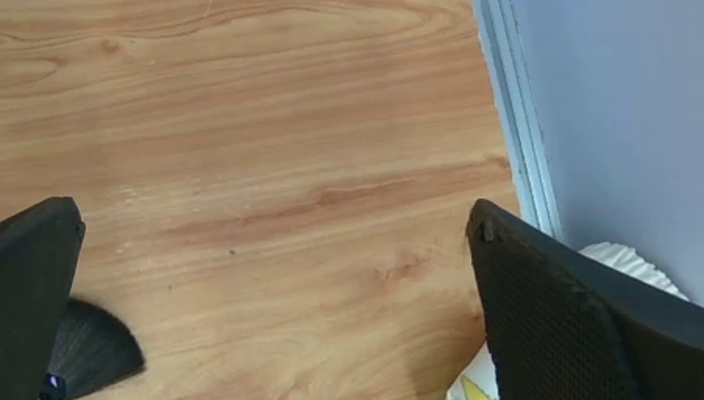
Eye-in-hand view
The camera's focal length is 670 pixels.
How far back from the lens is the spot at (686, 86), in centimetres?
45
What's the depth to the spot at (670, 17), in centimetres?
45
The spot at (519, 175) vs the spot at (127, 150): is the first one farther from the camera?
yes
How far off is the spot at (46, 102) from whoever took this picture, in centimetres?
35
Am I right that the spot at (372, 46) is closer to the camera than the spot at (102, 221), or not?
no
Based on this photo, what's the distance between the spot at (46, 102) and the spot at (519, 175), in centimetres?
34
